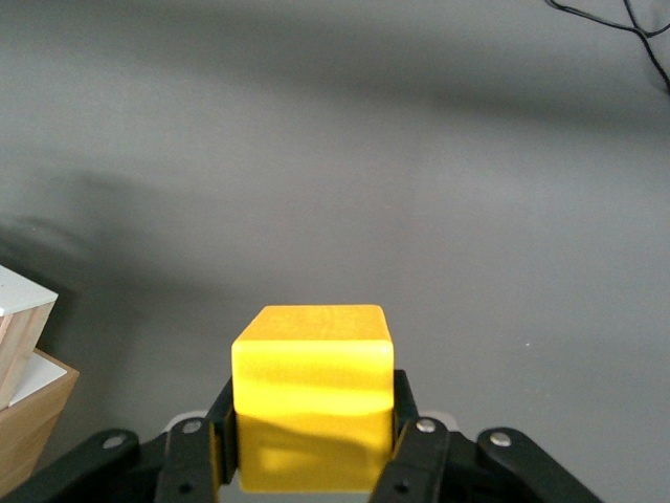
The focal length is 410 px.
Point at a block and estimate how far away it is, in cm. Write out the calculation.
Pixel: (312, 366)
Endpoints: (233, 398), (393, 398)
Span in pixels = 393 − 233 = 160 px
Real span ≈ 4.8 cm
Depth = focal length × real span / span in pixels = 410 × 4.8 / 160 = 12.3 cm
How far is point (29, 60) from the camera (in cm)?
57.7
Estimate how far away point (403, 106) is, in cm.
55.5
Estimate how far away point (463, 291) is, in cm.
58.6
